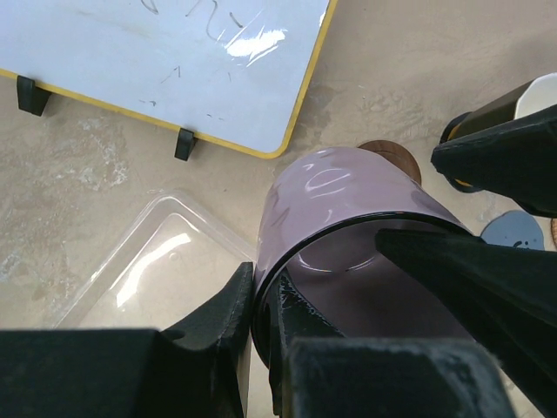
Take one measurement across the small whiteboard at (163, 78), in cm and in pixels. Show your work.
True span ≈ 25.2 cm
Edge pixels: (31, 78), (308, 78)
Span in pixels = 308 − 31 = 277 px
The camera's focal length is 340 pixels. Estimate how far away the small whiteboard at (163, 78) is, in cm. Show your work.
Depth = focal length × true span ÷ span in pixels = 340 × 25.2 ÷ 277 = 30.9 cm
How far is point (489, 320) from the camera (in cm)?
10.2
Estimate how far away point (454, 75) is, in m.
0.383
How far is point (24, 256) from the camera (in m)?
0.330
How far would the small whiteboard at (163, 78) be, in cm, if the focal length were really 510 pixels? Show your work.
Depth = focal length × true span ÷ span in pixels = 510 × 25.2 ÷ 277 = 46.4 cm
